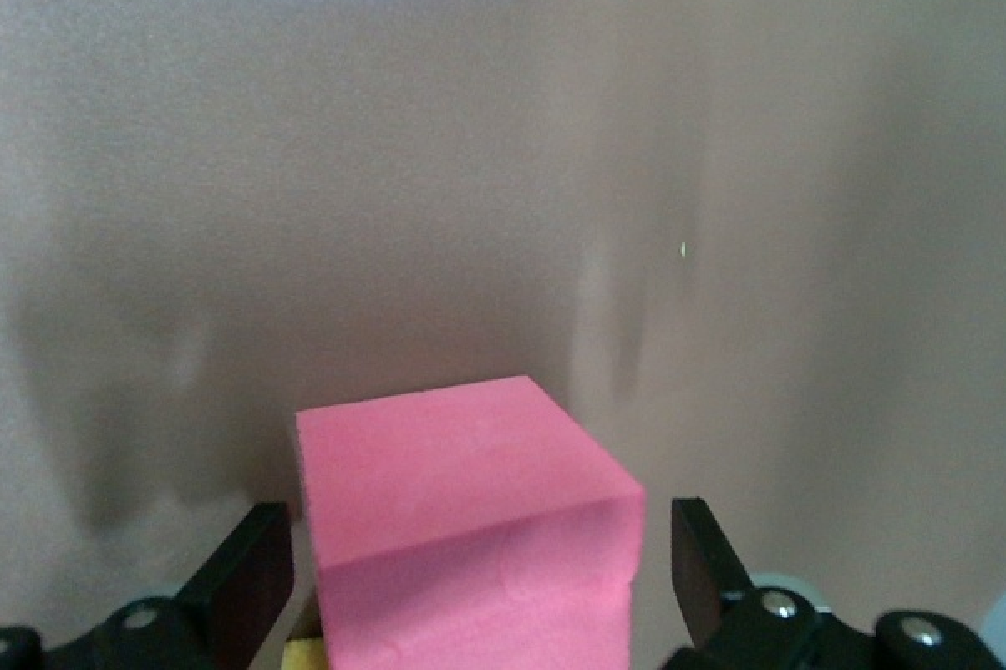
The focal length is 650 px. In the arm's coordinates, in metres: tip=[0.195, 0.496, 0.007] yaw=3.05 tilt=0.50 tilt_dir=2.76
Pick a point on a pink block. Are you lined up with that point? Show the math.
Pink block: pixel (478, 528)
Spot straight below the gripper: (482, 507)
Gap right in the image ~ -0.021 m
Gap up in the image ~ 0.030 m, after correcting for the viewing angle (in raw pixels, the point is below the landing spot)
Image right, in the arm's axes = (cos(yaw), sin(yaw)) = (cos(3.05), sin(3.05)) = (-0.996, 0.091)
Image up, in the arm's axes = (-sin(yaw), cos(yaw)) = (-0.091, -0.996)
Move = gap right * image right + gap up * image up = -0.021 * (-0.996, 0.091) + 0.030 * (-0.091, -0.996) = (0.018, -0.032) m
Target = tip + move = (0.195, 0.496) + (0.018, -0.032) = (0.213, 0.464) m
Distance to move = sqrt(0.018**2 + (-0.032)**2) = 0.037 m
Lined up (within 0.02 m)? 0.037 >= 0.02, so no
